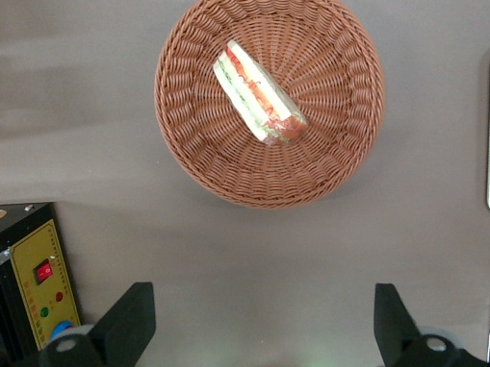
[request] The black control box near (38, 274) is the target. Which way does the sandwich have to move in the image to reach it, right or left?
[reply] Left
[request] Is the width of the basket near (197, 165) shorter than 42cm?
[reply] Yes
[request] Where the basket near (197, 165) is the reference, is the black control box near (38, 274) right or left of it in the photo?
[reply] Left
